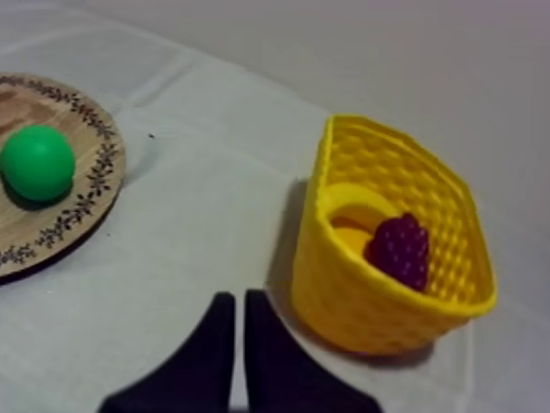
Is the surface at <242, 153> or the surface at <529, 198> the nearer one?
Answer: the surface at <242, 153>
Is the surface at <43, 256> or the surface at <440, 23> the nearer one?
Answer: the surface at <43, 256>
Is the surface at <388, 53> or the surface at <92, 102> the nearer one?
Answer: the surface at <92, 102>
